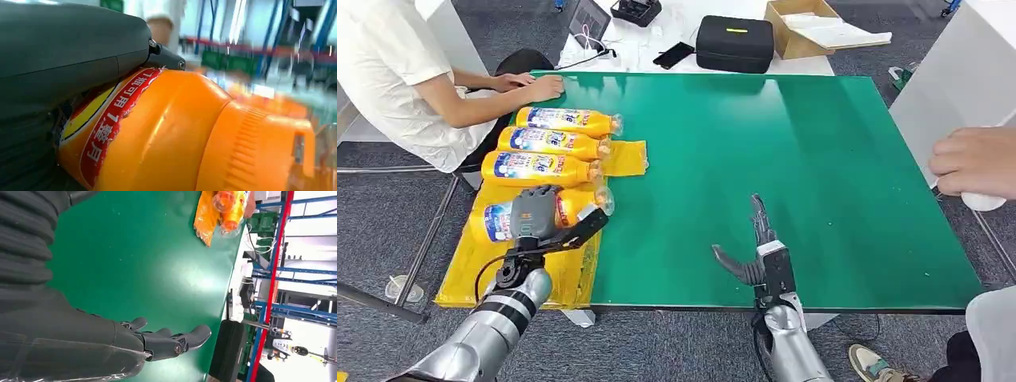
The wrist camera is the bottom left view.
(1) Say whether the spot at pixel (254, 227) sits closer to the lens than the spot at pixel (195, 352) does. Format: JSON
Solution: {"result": false}
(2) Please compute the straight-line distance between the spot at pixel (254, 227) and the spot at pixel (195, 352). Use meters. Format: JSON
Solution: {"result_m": 2.88}
